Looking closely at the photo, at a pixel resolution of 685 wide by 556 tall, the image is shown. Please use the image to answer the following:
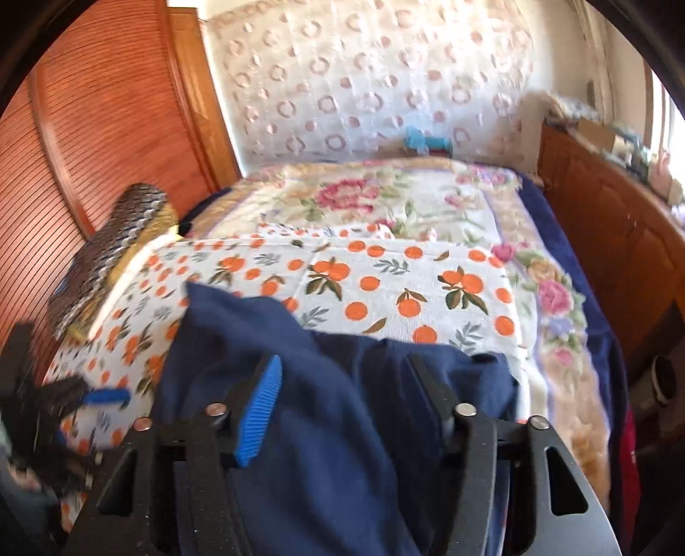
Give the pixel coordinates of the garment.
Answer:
(325, 427)

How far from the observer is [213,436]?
5.9 centimetres

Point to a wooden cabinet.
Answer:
(608, 223)

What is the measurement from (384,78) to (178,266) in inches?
71.65

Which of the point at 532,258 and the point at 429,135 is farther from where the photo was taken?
the point at 429,135

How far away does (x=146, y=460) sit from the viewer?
0.045 metres

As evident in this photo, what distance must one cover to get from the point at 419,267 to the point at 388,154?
1.842m

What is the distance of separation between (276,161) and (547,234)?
203.4cm

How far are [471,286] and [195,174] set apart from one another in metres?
1.335

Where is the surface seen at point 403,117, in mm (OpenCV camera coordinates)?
(427, -1228, 1556)

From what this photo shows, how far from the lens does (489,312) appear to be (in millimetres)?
213

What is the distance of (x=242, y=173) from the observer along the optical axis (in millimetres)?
2126

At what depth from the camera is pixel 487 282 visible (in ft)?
0.782

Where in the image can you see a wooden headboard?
(107, 128)

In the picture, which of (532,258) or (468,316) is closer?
(468,316)

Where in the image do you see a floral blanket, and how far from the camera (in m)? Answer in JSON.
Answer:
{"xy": [406, 200], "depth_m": 0.903}

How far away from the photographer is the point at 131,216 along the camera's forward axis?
344 mm

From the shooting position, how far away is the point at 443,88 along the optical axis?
131.3 cm

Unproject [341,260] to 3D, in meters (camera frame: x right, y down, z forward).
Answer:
(-0.002, -0.036, 0.297)

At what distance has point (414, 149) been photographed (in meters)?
1.575

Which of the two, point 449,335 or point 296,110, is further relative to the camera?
point 296,110
